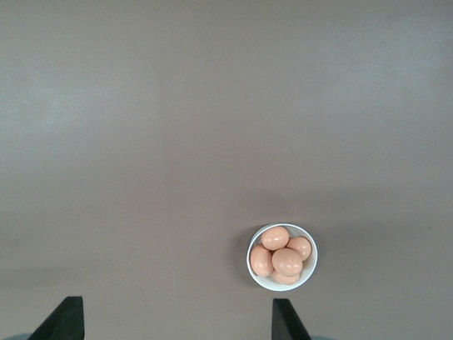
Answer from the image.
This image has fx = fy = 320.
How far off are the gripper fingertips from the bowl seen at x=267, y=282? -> It measures 41.7 cm.
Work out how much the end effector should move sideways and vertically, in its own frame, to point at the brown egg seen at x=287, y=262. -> You'd move 15.1 cm right and 9.8 cm down.
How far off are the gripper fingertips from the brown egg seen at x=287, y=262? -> It measures 38.3 cm.
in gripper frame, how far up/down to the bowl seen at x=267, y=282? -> Move 14.6 cm down.
